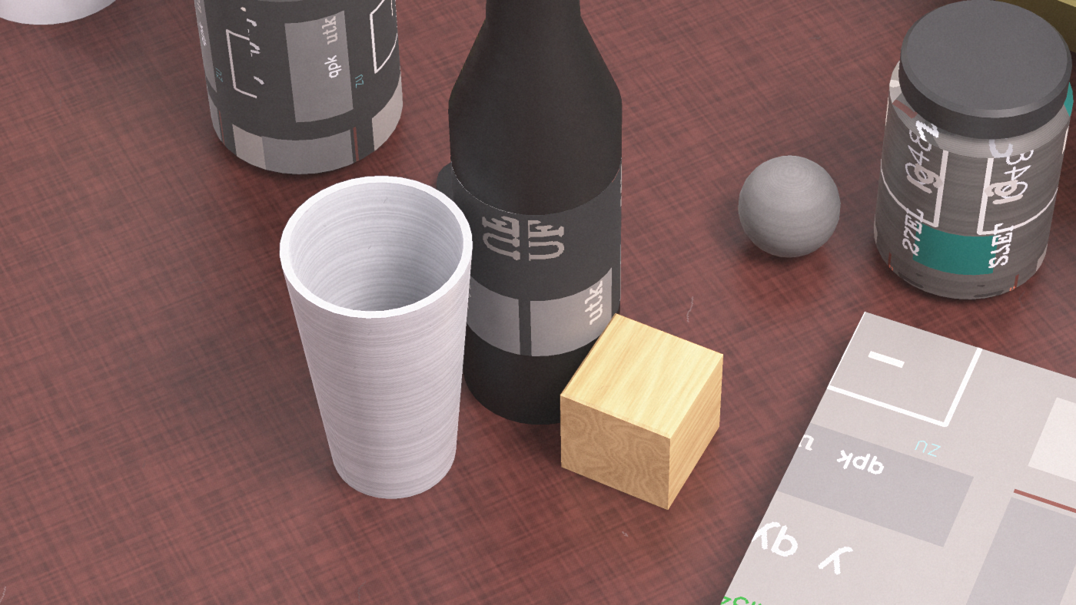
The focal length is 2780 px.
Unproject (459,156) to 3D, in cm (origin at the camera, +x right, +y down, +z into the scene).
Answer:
(-2.7, -5.0, 95.4)

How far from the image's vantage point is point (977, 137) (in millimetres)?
1008

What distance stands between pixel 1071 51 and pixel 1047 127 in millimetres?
162

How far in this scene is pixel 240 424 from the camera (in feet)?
3.42

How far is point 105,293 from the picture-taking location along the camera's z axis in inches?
42.80

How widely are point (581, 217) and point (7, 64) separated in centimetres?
32.8

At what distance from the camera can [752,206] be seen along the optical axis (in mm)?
1072

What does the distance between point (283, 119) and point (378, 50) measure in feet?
0.15

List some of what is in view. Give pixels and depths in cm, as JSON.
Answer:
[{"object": "block", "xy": [641, 411], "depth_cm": 98.8}, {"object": "ball", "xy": [789, 206], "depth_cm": 106.5}]

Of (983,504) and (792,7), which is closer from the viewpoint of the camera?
(983,504)

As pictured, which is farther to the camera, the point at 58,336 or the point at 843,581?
the point at 58,336

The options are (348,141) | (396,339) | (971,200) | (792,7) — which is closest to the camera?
(396,339)

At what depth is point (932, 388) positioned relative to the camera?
1.02 meters

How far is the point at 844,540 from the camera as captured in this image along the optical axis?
976mm

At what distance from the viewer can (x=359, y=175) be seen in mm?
1127

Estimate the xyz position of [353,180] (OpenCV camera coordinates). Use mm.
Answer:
(-64, -43, 969)

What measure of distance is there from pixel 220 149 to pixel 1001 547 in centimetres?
36.8

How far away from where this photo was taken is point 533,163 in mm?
936
